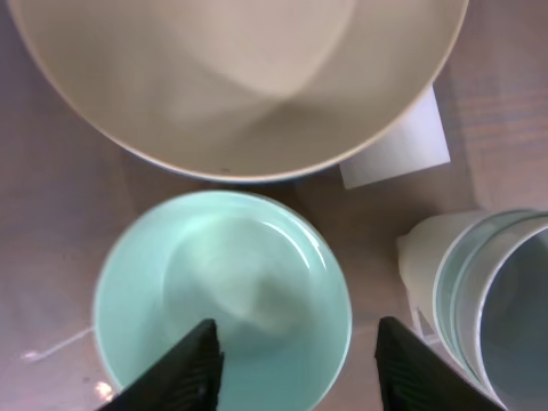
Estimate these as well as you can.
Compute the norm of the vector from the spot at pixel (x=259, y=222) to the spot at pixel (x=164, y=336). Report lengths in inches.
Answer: 3.7in
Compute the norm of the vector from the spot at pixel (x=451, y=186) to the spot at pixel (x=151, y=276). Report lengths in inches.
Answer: 7.9in
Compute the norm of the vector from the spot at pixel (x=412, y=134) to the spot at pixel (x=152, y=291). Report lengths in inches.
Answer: 7.5in
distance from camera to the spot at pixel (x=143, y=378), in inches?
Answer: Its depth is about 2.6in.
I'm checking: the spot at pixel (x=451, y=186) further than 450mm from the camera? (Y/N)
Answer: N
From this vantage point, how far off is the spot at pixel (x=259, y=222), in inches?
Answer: Roughly 9.4in from the viewpoint.
